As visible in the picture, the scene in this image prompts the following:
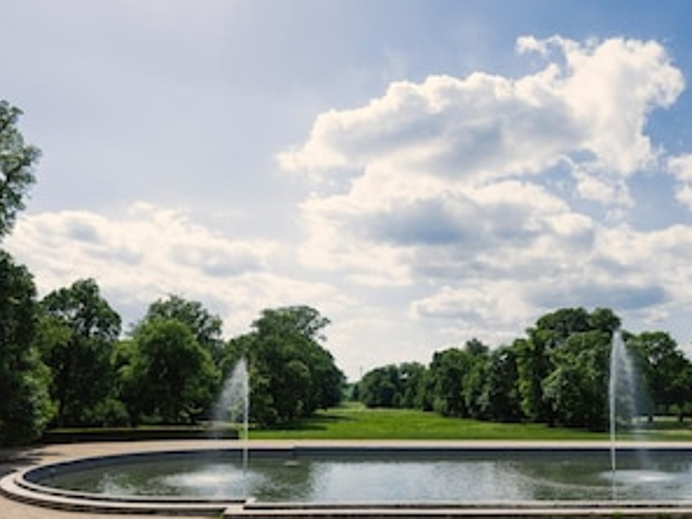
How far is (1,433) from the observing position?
885 inches

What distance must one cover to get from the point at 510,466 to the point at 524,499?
7655 millimetres

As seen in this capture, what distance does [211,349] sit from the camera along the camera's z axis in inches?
2543

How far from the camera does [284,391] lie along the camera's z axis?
169ft

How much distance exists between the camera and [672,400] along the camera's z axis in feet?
236

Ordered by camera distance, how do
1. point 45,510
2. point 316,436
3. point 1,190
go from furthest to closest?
point 316,436
point 1,190
point 45,510

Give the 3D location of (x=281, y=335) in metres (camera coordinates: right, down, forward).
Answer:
(-5.91, 7.33, 58.25)

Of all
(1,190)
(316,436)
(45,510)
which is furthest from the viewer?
(316,436)

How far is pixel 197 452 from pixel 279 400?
24720 mm

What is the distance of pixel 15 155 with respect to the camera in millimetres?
24945

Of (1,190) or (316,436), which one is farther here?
(316,436)

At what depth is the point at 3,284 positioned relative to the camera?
23.6 m

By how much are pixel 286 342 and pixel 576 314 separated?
89.3 ft

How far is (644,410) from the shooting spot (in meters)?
64.5

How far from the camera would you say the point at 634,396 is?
59.1 meters

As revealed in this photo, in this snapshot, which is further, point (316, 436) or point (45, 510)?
point (316, 436)

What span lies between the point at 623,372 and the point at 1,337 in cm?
4675

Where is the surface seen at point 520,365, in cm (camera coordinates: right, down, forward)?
(1566, 988, 5660)

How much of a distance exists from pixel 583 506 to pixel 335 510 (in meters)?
5.05

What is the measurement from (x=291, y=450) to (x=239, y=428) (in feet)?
60.6

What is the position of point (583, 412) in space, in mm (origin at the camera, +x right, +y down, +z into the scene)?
(17279, 11377, 45363)

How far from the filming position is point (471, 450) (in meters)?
26.2
